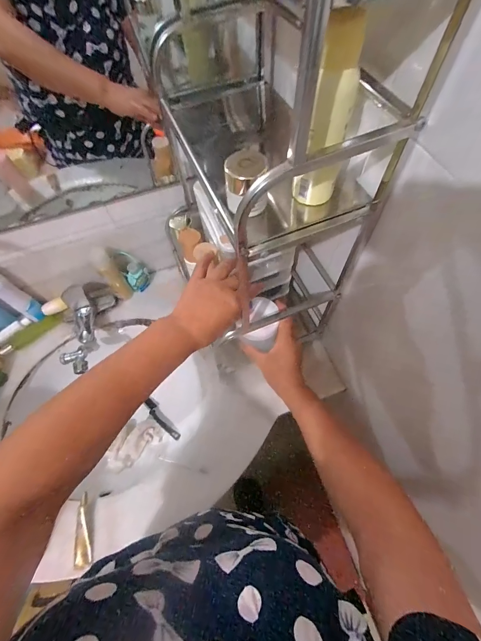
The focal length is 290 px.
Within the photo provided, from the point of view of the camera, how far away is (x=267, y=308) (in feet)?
1.622

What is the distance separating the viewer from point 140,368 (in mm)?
308

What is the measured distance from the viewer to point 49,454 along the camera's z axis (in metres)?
0.233

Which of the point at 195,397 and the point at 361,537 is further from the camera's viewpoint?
the point at 195,397

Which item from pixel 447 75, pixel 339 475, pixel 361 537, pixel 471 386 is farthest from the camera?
pixel 339 475

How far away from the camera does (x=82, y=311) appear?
0.603 metres

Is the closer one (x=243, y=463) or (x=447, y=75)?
(x=447, y=75)

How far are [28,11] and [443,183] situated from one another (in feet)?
3.394

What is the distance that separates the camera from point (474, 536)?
0.371m

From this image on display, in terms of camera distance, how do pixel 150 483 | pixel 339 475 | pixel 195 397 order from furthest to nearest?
pixel 195 397 → pixel 150 483 → pixel 339 475

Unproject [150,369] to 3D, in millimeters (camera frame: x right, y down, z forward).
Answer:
(-98, 52, 313)

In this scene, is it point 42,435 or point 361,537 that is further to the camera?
point 361,537

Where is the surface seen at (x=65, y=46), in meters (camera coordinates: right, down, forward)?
(-0.449, -0.701, 0.750)

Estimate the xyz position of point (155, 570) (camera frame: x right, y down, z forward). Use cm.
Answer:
(-7.8, 22.8, 26.5)

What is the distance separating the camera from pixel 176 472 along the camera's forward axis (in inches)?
20.50

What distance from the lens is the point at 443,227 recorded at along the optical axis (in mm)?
260

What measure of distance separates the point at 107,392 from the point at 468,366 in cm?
34.5

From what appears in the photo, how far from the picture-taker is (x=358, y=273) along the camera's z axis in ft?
1.303

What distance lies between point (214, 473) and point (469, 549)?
14.66 inches

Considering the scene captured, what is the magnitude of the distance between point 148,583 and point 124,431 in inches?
17.86

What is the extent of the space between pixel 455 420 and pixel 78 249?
684 millimetres

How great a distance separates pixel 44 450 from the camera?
0.232m

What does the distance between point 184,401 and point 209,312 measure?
0.431m
